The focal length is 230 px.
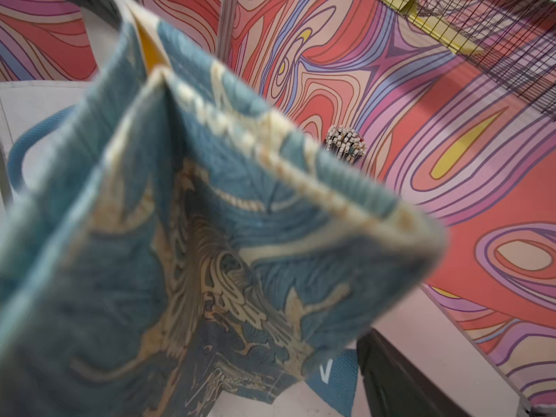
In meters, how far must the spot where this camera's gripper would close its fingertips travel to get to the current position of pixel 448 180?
0.546

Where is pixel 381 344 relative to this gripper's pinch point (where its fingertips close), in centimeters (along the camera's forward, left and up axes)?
(-0.8, -4.4, 0.5)

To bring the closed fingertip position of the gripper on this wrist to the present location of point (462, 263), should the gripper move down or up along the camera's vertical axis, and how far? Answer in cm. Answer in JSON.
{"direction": "down", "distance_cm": 5.7}

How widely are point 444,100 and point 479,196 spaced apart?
18.3cm

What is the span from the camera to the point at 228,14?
2.434ft

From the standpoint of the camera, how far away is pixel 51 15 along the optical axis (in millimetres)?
499

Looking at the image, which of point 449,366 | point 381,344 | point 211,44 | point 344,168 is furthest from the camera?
point 211,44

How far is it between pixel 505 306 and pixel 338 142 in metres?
0.447

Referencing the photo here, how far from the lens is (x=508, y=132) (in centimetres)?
42.3

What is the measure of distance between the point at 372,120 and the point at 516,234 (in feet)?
1.092

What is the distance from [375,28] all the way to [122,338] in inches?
25.05

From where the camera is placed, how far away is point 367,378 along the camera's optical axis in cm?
8.7

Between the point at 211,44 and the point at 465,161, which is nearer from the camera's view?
the point at 465,161

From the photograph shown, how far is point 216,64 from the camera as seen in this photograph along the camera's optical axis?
0.060 meters

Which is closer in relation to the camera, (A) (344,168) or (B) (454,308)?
(A) (344,168)

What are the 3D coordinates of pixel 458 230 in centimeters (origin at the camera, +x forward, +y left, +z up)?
(51.6, -37.1, -4.2)

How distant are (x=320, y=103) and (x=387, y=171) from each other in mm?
244

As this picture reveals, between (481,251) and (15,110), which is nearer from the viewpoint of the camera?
(15,110)

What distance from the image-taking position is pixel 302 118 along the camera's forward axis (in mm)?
697

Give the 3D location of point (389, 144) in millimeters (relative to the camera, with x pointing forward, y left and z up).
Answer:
(560, -252, 137)

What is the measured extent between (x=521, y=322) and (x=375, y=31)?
0.608 metres

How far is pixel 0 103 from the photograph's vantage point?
0.382 meters

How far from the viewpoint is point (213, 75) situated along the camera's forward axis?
0.195ft

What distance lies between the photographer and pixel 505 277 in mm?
485

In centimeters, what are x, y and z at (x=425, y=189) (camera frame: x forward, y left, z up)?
(53.5, -31.7, 3.9)

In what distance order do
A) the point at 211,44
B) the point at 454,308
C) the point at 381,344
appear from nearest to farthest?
the point at 381,344 < the point at 454,308 < the point at 211,44

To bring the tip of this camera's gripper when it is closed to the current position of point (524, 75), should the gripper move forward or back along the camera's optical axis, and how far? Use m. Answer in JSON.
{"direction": "forward", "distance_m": 0.296}
